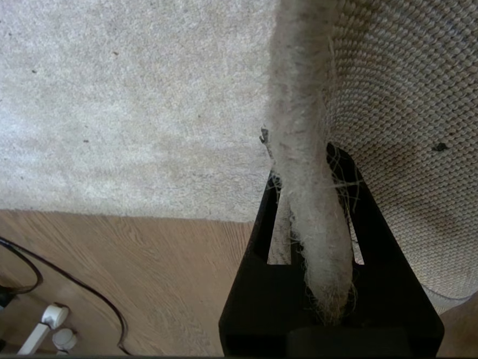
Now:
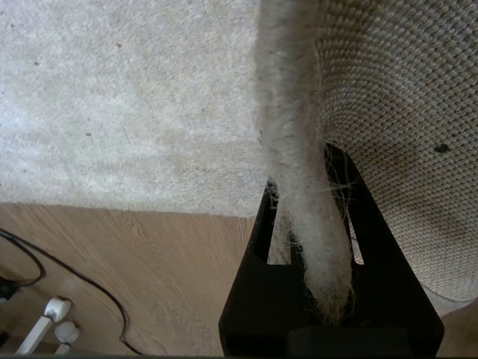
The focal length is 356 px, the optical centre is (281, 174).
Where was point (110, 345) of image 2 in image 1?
[108, 351]
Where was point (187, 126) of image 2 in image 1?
[184, 132]
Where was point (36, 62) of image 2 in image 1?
[34, 70]
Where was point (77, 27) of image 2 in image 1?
[74, 36]
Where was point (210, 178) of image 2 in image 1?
[207, 184]
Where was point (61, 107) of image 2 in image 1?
[58, 114]
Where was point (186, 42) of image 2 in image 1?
[182, 49]
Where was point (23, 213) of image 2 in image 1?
[20, 220]
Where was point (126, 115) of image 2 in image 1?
[124, 122]
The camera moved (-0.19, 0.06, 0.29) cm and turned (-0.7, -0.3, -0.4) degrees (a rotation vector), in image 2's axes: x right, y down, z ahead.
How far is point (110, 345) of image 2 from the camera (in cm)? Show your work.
Match in image 1: (108, 351)
Lens distortion: small
Without the rotation = (108, 351) rotated by (0.7, 0.3, 0.4) degrees = (110, 344)
Shift in y = 344 - 345 = -1 px, too small to triangulate
Estimated depth: about 90.9 cm
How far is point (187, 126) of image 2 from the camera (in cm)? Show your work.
Match in image 1: (184, 132)
Lens distortion: small
Without the rotation = (184, 132) rotated by (0.7, 0.3, 0.4) degrees = (186, 127)
Shift in x = 186 - 187 = -1 px, too small to triangulate
Estimated depth: about 33.7 cm
